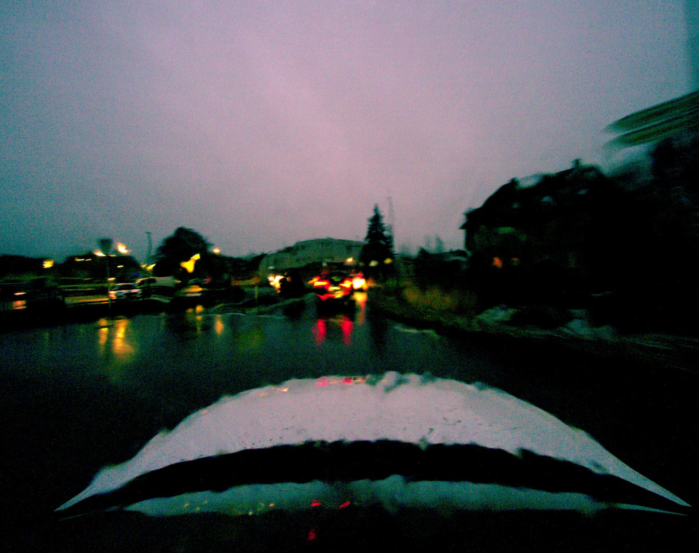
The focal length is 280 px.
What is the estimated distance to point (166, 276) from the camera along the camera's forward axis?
1752 inches

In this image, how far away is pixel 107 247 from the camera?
1563 cm

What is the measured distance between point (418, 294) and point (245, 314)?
7.38m

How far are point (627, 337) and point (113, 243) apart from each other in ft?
68.5

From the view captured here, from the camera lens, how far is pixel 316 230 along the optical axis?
137 ft

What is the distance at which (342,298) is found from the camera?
43.7 feet

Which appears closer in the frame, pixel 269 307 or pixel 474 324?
pixel 474 324

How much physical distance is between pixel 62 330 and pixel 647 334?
20861 millimetres

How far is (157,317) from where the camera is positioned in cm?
1209

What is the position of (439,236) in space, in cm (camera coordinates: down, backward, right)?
(-314, -2188, 719)

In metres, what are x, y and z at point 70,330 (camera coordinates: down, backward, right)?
(2.49, -13.96, -13.09)

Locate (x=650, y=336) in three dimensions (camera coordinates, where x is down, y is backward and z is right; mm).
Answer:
(1097, -5024, 5643)

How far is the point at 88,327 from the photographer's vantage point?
14396mm

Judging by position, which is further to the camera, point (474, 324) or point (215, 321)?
point (215, 321)

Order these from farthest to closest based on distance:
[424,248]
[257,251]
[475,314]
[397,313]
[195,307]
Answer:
1. [257,251]
2. [424,248]
3. [195,307]
4. [397,313]
5. [475,314]

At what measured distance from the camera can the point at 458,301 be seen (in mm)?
9077

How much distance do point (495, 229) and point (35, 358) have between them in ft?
37.3

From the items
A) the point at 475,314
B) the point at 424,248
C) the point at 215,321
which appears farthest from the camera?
the point at 424,248

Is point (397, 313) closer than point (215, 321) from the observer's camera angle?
Yes

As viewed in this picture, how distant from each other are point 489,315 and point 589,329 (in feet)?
8.00

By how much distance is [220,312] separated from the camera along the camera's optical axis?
12896 mm

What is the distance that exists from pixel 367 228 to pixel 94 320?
4641 centimetres

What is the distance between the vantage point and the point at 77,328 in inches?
555
